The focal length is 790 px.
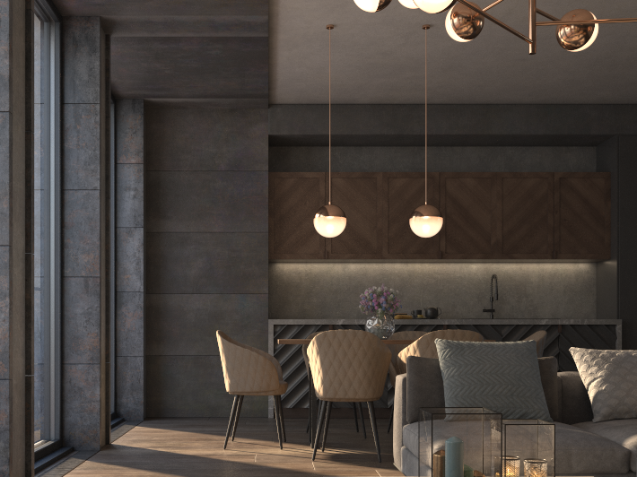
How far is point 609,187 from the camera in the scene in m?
8.17

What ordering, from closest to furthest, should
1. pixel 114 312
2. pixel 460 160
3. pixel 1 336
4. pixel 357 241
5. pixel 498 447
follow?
pixel 498 447
pixel 1 336
pixel 114 312
pixel 357 241
pixel 460 160

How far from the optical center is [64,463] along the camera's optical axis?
4.71 meters

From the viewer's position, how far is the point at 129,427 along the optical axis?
6625 mm

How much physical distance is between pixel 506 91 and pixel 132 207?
3.62 meters

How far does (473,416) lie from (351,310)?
6.00 meters

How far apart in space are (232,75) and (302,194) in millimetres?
1524

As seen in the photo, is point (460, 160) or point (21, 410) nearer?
point (21, 410)

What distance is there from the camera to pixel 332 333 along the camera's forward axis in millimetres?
4917

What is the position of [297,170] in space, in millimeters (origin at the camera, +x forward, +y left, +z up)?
(8351, 223, 692)

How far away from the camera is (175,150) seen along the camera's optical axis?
7803mm

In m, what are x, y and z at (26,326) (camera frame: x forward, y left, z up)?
(3.78, 1.43, -0.43)

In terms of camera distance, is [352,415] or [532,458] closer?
[532,458]

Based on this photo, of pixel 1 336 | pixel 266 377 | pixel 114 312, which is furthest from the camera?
pixel 114 312

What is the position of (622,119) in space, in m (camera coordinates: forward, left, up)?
(8.11, -2.94, 1.13)

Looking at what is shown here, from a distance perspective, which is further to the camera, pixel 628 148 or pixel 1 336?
pixel 628 148

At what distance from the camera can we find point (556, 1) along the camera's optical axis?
5.69 metres

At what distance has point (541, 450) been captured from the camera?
2310 mm

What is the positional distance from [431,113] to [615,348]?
114 inches

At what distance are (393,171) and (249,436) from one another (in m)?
3.46

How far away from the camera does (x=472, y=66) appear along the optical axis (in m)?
6.97

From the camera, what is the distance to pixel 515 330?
7721 millimetres

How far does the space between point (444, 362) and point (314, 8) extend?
284 cm
